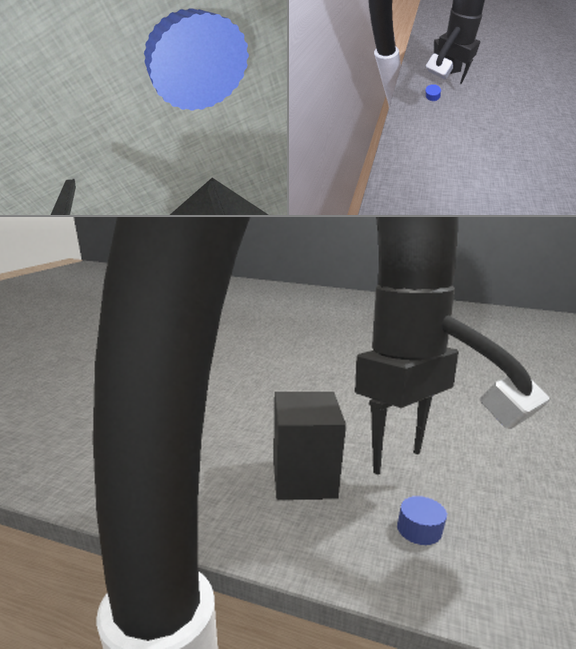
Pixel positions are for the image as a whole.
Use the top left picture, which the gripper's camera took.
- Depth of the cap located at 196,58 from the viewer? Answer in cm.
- 11.9 cm.
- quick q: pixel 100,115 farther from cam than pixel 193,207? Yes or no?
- No.
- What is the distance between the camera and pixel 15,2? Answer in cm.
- 12.5 cm.
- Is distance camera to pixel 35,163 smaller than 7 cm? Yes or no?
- No.
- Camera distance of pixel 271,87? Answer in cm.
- 15.9 cm.
